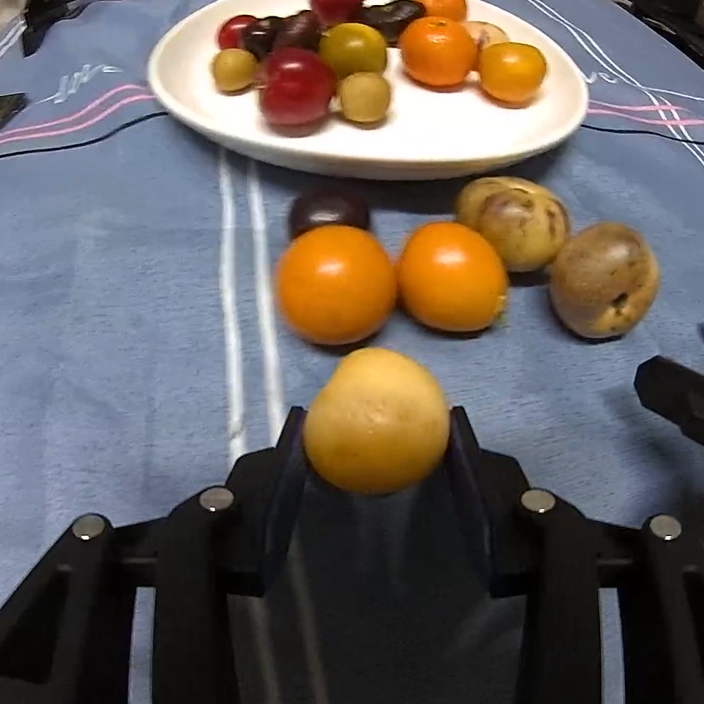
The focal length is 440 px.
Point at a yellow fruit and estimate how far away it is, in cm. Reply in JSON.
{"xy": [376, 421], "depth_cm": 9.8}
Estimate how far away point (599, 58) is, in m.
0.301
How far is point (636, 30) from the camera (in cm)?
37.7
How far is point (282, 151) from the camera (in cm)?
15.4
